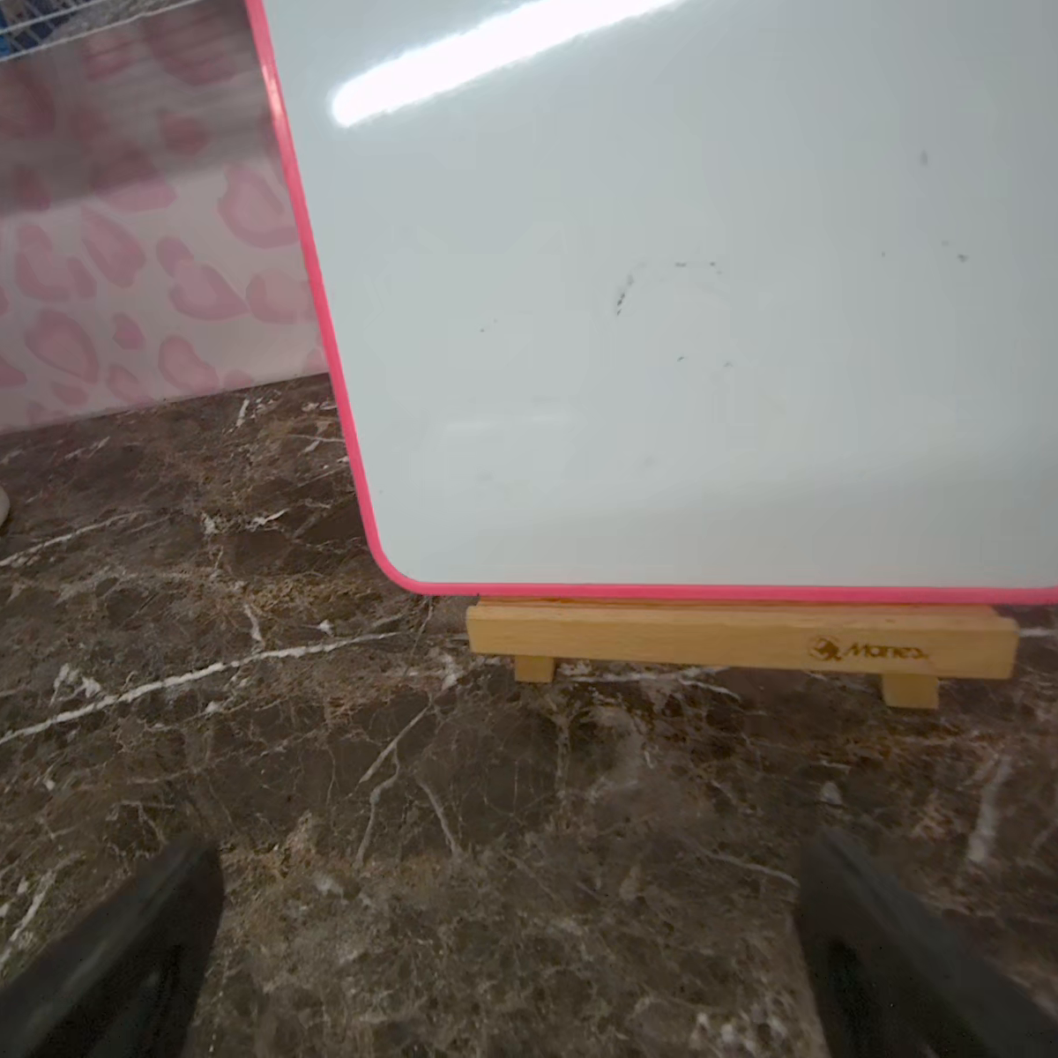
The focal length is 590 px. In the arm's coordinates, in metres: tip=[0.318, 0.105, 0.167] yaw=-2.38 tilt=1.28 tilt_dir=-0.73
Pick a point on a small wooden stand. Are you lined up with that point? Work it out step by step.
Small wooden stand: pixel (919, 644)
Going straight down, the gripper lands at: (616, 1042)
Error right in the image: about 0.121 m
Error up in the image: about 0.088 m
Image right, in the arm's axes = (cos(yaw), sin(yaw)) = (cos(-2.38), sin(-2.38)) = (-0.724, -0.690)
Image up, in the arm's axes = (-sin(yaw), cos(yaw)) = (0.690, -0.724)
Move = error right * image right + error up * image up = 0.121 * (-0.724, -0.690) + 0.088 * (0.690, -0.724) = (-0.027, -0.147) m
Target = tip + move = (0.318, 0.105) + (-0.027, -0.147) = (0.291, -0.042) m
Distance to move = sqrt((-0.027)^2 + (-0.147)^2) = 0.149 m
Lined up (within 0.02 m)? 0.149 >= 0.02, so no
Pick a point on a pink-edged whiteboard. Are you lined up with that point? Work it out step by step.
Pink-edged whiteboard: pixel (765, 280)
Going straight down, the gripper lands at: (616, 1042)
Error right in the image: about 0.088 m
Error up in the image: about 0.158 m
Image right, in the arm's axes = (cos(yaw), sin(yaw)) = (cos(-2.38), sin(-2.38)) = (-0.724, -0.690)
Image up, in the arm's axes = (-sin(yaw), cos(yaw)) = (0.690, -0.724)
Move = error right * image right + error up * image up = 0.088 * (-0.724, -0.690) + 0.158 * (0.690, -0.724) = (0.045, -0.175) m
Target = tip + move = (0.318, 0.105) + (0.045, -0.175) = (0.363, -0.070) m
Distance to move = sqrt(0.045^2 + (-0.175)^2) = 0.181 m
Lined up (within 0.02 m)? 0.181 >= 0.02, so no
